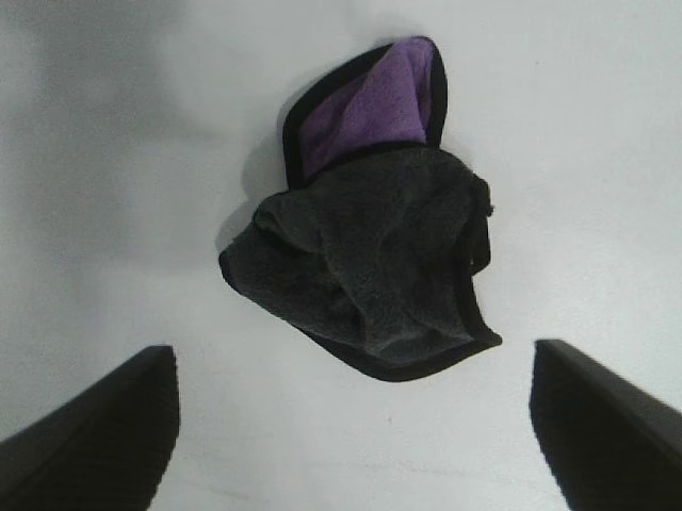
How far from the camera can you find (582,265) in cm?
25.2

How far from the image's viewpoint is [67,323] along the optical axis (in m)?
0.267

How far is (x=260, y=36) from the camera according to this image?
251 millimetres

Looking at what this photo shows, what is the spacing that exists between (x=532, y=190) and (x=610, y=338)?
78mm

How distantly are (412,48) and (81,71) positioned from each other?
0.502ft

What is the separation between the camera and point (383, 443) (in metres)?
0.263

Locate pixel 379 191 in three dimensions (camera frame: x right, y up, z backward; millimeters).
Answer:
(14, 21, -214)

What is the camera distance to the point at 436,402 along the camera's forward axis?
0.856ft

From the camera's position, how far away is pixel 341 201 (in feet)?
0.689

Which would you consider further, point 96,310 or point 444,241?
point 96,310

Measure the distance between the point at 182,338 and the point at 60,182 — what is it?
9.4 cm

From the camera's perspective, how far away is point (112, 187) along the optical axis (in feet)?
0.854

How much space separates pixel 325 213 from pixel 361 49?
89 mm

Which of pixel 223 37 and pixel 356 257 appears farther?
pixel 223 37

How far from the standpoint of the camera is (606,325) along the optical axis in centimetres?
25.4

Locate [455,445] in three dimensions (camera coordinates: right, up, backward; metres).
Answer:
(0.053, -0.096, -0.262)

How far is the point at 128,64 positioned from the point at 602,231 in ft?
0.757

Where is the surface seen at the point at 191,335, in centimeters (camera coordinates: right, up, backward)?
(-7.4, -4.5, -26.4)

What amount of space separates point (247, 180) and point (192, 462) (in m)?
0.140

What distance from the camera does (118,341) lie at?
26.6 centimetres
